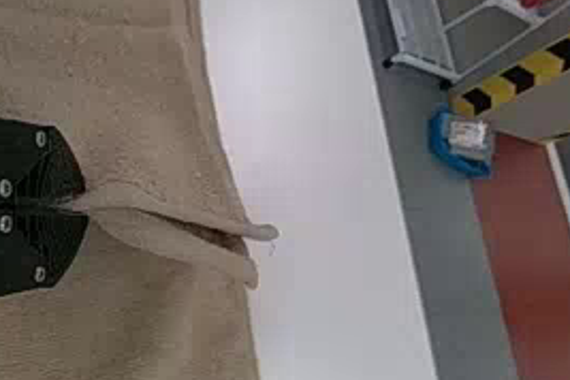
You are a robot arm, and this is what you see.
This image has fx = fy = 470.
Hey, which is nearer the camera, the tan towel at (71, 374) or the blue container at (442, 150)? The tan towel, I think.
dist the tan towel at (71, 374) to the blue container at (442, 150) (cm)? I'd say 191.4cm.
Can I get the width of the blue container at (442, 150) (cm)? I'd say 26.4cm.
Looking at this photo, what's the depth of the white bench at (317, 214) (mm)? Maybe 396mm.
